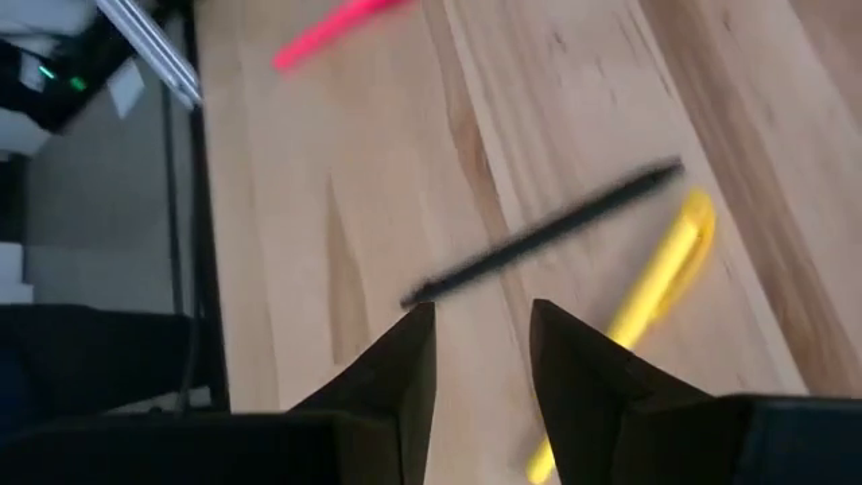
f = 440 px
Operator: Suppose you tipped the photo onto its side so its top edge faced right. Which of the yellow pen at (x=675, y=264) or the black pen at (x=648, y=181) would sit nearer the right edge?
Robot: the black pen
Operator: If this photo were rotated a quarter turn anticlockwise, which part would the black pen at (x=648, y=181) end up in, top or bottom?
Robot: top
